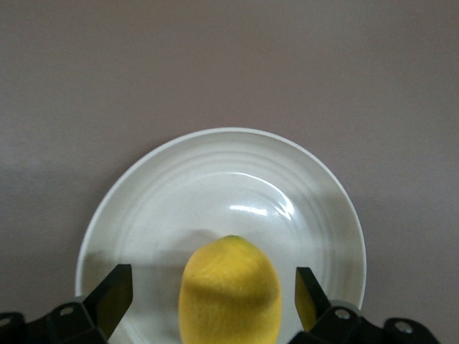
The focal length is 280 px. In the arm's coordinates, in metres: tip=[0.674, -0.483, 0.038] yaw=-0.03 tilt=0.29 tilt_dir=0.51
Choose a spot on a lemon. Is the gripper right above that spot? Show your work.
Lemon: pixel (229, 294)
Where the gripper would land: (214, 280)
Offset right in the image: about 0.005 m
Offset up in the image: about -0.002 m
Image right, in the arm's axes = (cos(yaw), sin(yaw)) = (cos(-0.03), sin(-0.03)) = (1.000, -0.030)
Image up, in the arm's axes = (-sin(yaw), cos(yaw)) = (0.030, 1.000)
Move = offset right * image right + offset up * image up = 0.005 * (1.000, -0.030) + (-0.002) * (0.030, 1.000) = (0.005, -0.002) m
Target = tip + move = (0.674, -0.483) + (0.005, -0.002) = (0.679, -0.485) m
Distance to move = sqrt(0.005^2 + (-0.002)^2) = 0.005 m
Lined up (within 0.02 m)? 0.005 < 0.02, so yes
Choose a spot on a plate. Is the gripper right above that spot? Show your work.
Plate: pixel (216, 165)
Where the gripper would land: (214, 280)
Offset right in the image: about 0.008 m
Offset up in the image: about 0.071 m
Image right, in the arm's axes = (cos(yaw), sin(yaw)) = (cos(-0.03), sin(-0.03)) = (1.000, -0.030)
Image up, in the arm's axes = (-sin(yaw), cos(yaw)) = (0.030, 1.000)
Move = offset right * image right + offset up * image up = 0.008 * (1.000, -0.030) + 0.071 * (0.030, 1.000) = (0.010, 0.071) m
Target = tip + move = (0.674, -0.483) + (0.010, 0.071) = (0.684, -0.412) m
Distance to move = sqrt(0.010^2 + 0.071^2) = 0.072 m
Lined up (within 0.02 m)? 0.072 >= 0.02, so no
